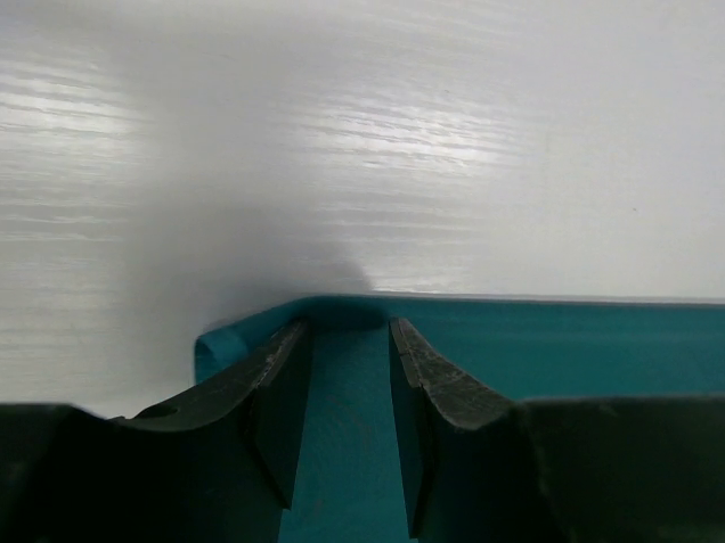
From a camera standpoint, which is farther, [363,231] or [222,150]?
[363,231]

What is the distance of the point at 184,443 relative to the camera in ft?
0.141

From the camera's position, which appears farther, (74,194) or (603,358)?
(603,358)

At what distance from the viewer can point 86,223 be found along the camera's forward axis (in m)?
0.120

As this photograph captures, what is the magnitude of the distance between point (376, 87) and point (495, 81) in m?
0.042

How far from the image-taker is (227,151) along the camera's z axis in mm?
126

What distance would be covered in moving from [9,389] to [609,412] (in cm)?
15.4

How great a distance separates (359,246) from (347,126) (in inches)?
1.50

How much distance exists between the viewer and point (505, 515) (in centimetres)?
3.2

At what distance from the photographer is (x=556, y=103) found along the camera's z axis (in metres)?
0.156

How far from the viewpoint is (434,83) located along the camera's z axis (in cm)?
13.9

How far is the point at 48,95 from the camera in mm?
109

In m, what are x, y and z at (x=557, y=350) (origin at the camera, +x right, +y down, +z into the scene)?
(0.086, 0.035, 0.195)

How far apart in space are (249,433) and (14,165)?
0.320 feet

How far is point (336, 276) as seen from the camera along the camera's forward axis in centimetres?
15.0

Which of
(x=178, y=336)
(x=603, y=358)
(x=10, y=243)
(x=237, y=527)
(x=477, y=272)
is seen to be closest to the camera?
(x=237, y=527)

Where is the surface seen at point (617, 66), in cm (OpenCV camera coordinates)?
(9.2, -7.4, 15.9)

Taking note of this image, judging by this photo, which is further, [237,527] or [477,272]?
[477,272]

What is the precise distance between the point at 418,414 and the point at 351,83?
0.328ft

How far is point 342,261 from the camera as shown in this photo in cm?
14.8

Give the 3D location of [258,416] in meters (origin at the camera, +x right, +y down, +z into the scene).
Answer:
(-0.017, 0.023, 0.071)

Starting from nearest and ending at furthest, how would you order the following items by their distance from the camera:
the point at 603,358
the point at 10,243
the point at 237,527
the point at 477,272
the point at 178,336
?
1. the point at 237,527
2. the point at 10,243
3. the point at 178,336
4. the point at 477,272
5. the point at 603,358

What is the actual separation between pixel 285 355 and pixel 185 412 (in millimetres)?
35
